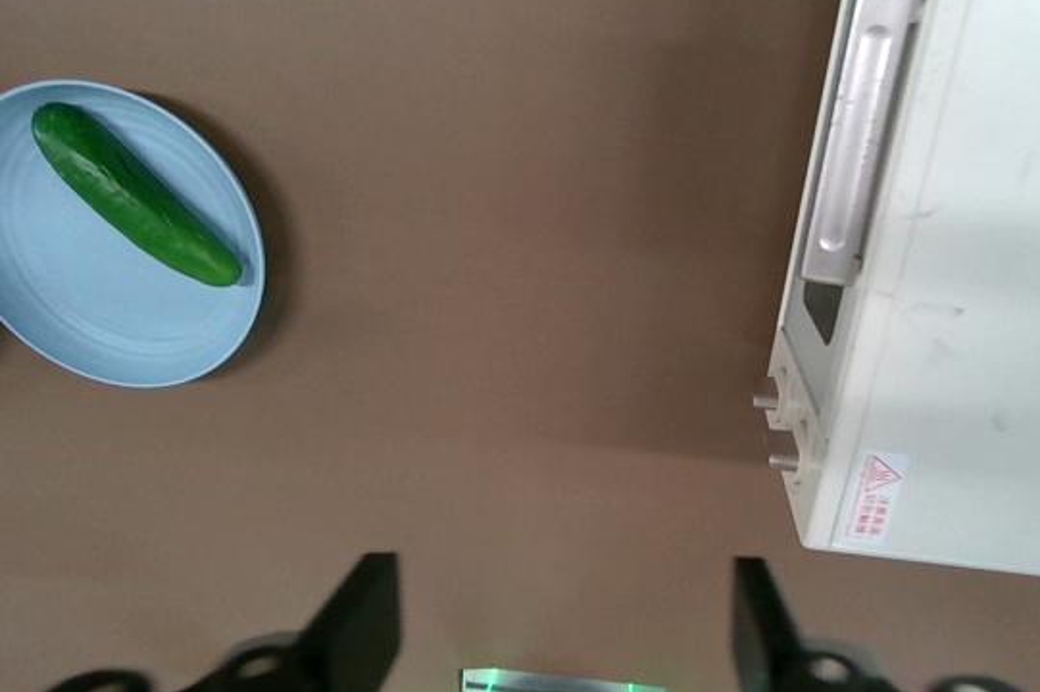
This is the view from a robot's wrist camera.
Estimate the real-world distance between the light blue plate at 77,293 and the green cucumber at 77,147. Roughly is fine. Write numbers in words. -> Five inches
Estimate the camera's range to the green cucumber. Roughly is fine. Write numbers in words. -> Nineteen inches
